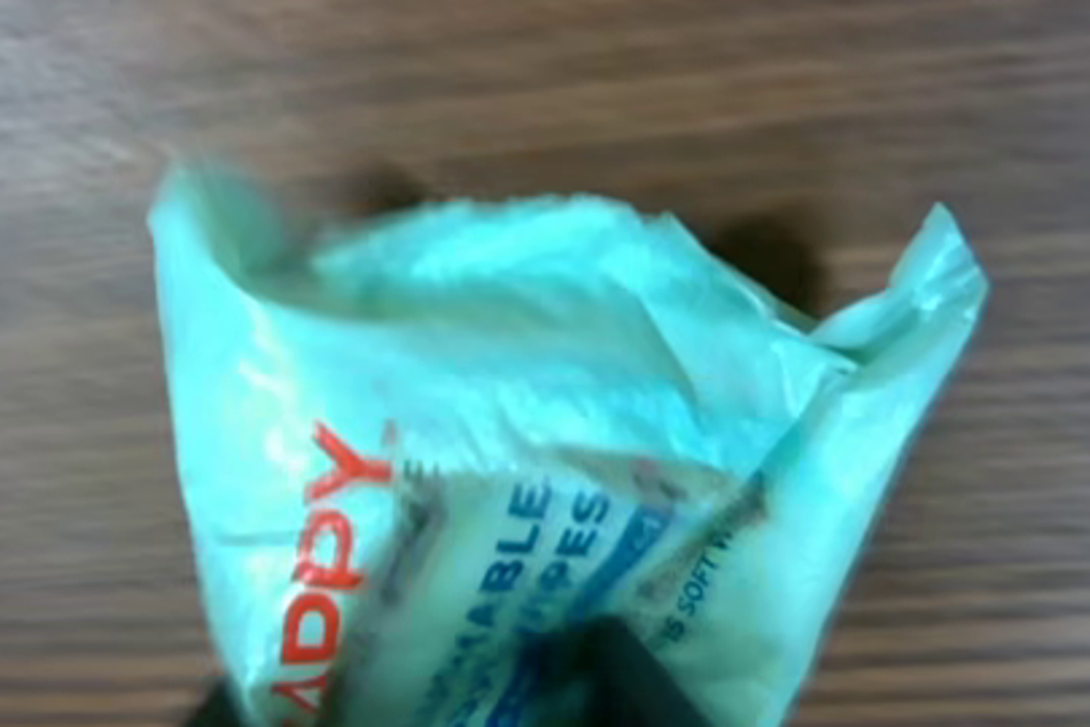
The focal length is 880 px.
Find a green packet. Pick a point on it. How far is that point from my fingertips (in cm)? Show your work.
Where the fingertips would meet: pixel (444, 659), depth ≈ 9.5 cm
Green packet: pixel (523, 434), depth ≈ 7.5 cm
Forward = object depth - fingertip depth = 7.5 - 9.5 = -2.0 cm
Right of the fingertips ≈ 0.7 cm
Down from the fingertips ≈ -2.7 cm
Total distance = √(forward² + right² + down²) = √((-2.0)² + 0.7² + (-2.7)²) = 3.4 cm
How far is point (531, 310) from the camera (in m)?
0.083
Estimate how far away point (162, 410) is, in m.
0.111
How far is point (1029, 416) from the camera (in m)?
0.101
